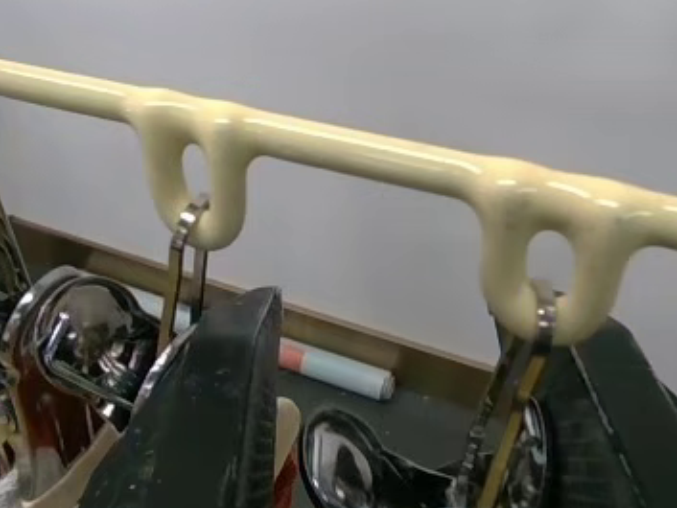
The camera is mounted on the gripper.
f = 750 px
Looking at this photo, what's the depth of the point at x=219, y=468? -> 66 mm.
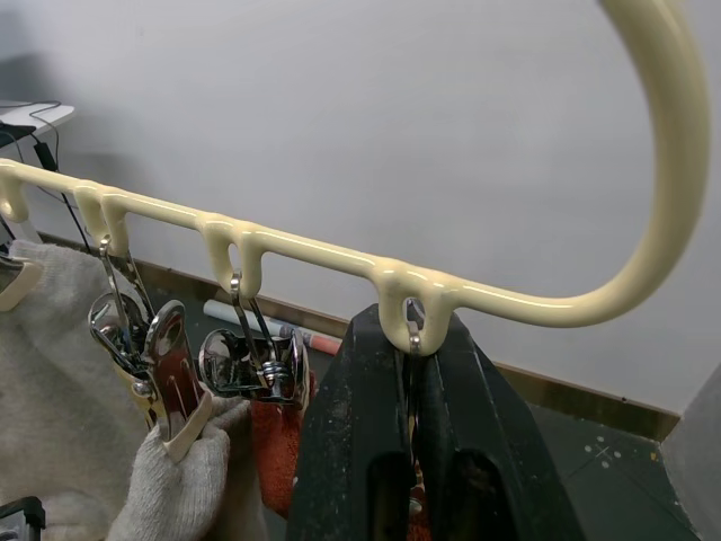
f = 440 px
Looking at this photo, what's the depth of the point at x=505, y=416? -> 64 mm.
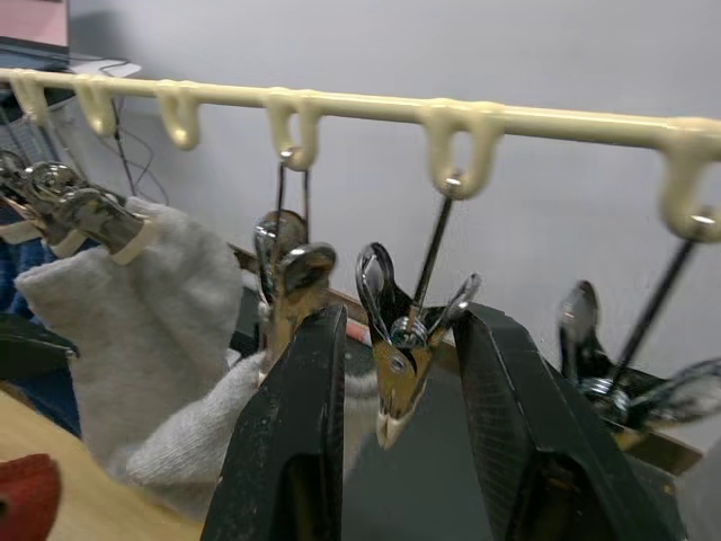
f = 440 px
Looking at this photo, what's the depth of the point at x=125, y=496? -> 298 mm.
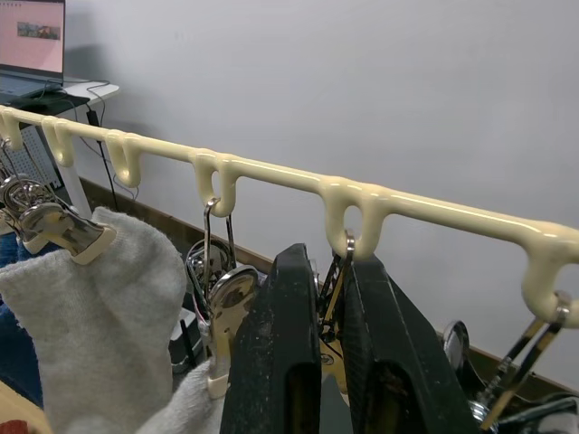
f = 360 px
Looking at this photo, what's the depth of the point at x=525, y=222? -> 71 mm.
